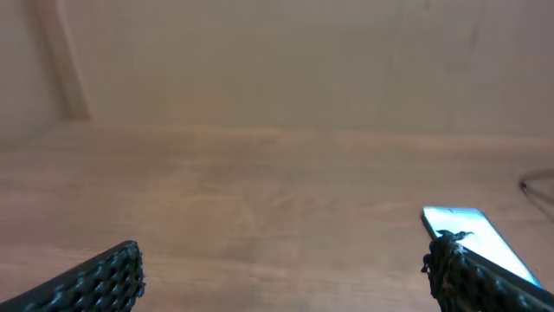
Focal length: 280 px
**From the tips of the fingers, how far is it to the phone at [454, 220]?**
approximately 34.1 cm

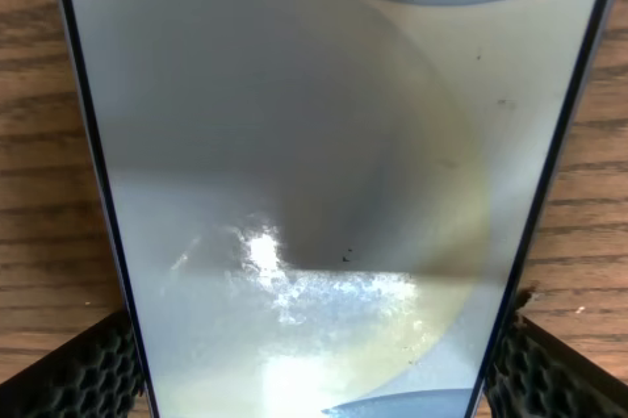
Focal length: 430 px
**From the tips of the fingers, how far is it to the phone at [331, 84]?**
approximately 5.7 cm

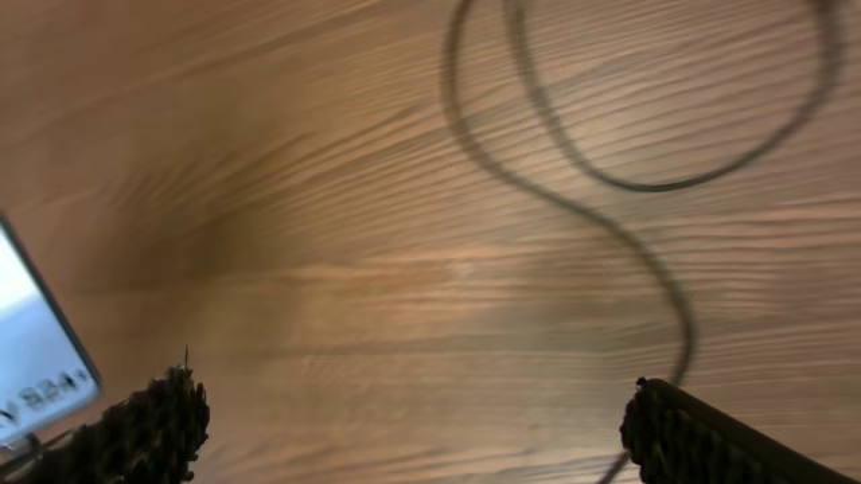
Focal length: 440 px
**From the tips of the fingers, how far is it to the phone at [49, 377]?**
approximately 21.4 cm

